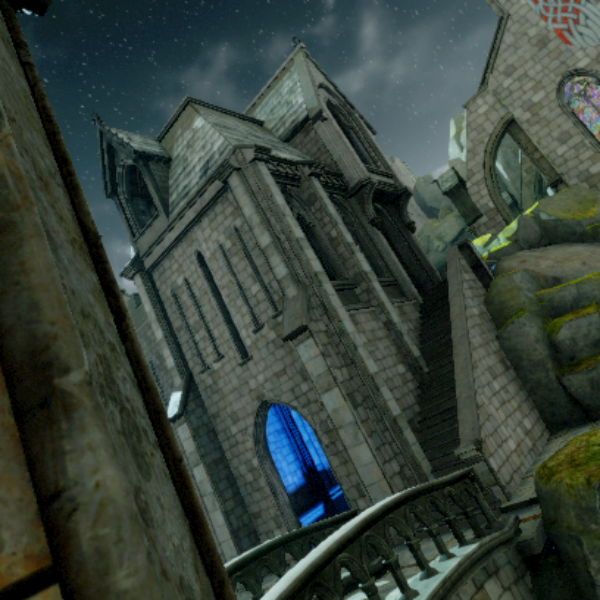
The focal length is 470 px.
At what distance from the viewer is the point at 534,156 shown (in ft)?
81.8

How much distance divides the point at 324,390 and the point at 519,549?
5755 millimetres

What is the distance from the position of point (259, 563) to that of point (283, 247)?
8.75m

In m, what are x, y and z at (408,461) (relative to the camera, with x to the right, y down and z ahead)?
(2.81, 4.22, 12.90)

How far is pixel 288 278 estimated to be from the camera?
14503 millimetres

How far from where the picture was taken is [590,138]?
915 inches

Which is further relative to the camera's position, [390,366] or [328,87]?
[328,87]

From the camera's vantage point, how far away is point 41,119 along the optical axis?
1.39 m

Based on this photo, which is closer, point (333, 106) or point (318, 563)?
point (318, 563)

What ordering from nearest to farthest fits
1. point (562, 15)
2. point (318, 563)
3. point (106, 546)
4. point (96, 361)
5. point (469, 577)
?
1. point (106, 546)
2. point (96, 361)
3. point (318, 563)
4. point (469, 577)
5. point (562, 15)

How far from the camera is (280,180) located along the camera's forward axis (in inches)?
686

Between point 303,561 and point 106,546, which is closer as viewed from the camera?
point 106,546

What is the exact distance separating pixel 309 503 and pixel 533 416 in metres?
9.09

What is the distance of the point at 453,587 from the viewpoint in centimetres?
728

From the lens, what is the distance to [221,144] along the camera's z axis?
16.9 meters

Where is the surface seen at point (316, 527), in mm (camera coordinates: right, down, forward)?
(325, 4825, 10380)

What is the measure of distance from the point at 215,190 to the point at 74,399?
1675 centimetres

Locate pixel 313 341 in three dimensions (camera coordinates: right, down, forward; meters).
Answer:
(0.36, 1.15, 13.46)

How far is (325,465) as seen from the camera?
68.5ft

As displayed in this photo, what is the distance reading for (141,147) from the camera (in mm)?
19619

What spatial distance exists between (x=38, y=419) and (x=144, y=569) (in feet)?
0.79

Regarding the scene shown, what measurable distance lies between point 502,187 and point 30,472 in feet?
164

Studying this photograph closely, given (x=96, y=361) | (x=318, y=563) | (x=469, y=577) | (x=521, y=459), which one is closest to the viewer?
(x=96, y=361)
